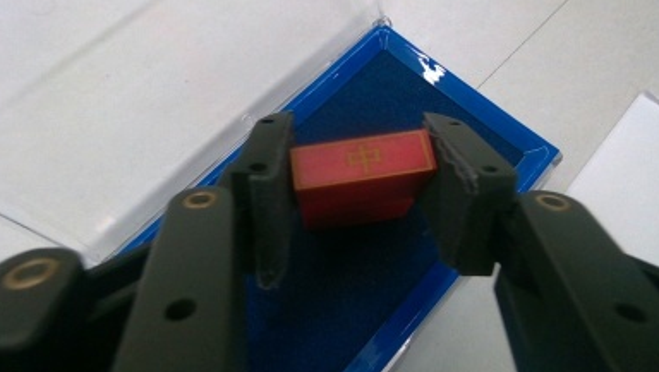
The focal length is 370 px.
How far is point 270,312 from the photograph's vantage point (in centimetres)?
11.4

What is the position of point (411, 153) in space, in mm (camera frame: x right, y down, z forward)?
(17, -7, 79)

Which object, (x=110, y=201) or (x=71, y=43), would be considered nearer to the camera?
(x=110, y=201)

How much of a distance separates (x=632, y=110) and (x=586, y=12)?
53 millimetres

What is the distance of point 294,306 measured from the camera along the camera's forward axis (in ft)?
0.377

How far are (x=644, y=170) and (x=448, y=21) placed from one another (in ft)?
0.329

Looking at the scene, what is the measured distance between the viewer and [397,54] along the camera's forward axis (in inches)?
5.67

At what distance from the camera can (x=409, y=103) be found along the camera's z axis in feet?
0.453

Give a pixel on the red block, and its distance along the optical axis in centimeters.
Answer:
(362, 174), 7.7 centimeters

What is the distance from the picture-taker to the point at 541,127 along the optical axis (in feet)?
0.491

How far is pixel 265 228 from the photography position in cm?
7.5

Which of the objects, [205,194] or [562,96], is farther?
[562,96]

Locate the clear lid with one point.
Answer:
[139,102]

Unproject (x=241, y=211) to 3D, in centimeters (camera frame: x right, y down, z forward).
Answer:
(-1.8, 0.5, 7.4)

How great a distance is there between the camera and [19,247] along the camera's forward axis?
0.136 m

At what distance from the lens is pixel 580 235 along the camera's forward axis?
0.063 metres

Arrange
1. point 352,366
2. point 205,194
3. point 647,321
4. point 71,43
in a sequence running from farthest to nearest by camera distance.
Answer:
point 71,43 → point 352,366 → point 205,194 → point 647,321

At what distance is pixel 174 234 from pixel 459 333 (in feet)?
0.333

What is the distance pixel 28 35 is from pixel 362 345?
19.6cm

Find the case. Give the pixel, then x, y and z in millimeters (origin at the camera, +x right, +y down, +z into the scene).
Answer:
[500, 136], at (61, -18, 133)
